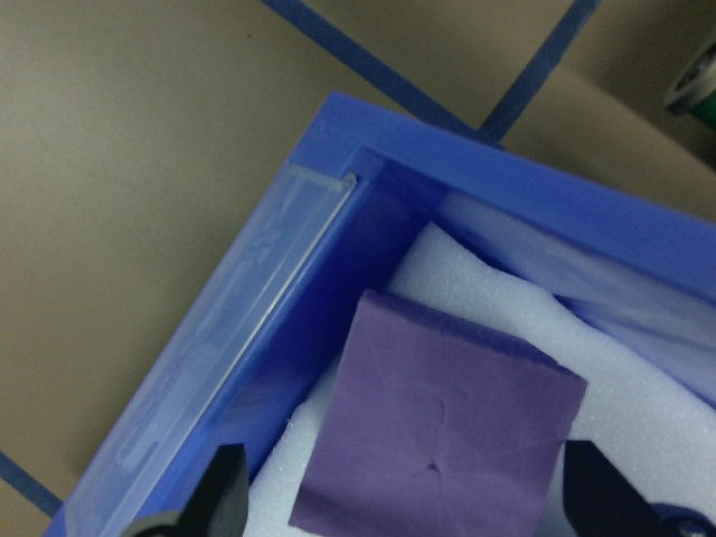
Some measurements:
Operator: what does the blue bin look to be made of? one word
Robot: plastic
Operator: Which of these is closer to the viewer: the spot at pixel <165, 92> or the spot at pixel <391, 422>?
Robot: In the comparison between the spot at pixel <165, 92> and the spot at pixel <391, 422>, the closer to the camera is the spot at pixel <391, 422>.
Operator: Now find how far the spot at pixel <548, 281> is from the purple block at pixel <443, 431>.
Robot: Between the purple block at pixel <443, 431> and the spot at pixel <548, 281>, the distance is 61 millimeters.
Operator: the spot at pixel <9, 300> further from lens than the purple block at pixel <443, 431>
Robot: yes
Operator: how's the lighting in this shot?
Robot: It's fairly dim, with the corners of the image darker.
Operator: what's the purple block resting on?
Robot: white padding inside the blue bin
